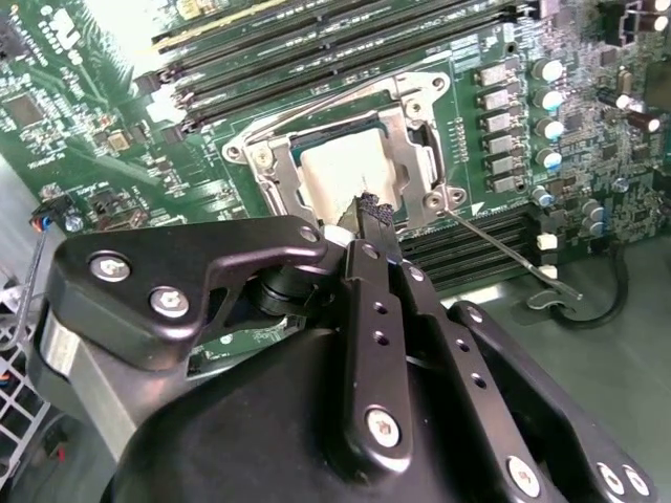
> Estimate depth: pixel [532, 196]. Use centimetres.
Around 20.8 centimetres.
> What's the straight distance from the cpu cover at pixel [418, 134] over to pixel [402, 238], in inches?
Around 2.3 inches.
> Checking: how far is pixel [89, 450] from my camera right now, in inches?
Around 9.1 inches.
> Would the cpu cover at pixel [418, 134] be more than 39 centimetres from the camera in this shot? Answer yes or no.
No.
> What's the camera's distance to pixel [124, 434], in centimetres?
Around 6.3 centimetres.
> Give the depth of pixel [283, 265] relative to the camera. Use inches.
Around 4.1 inches.
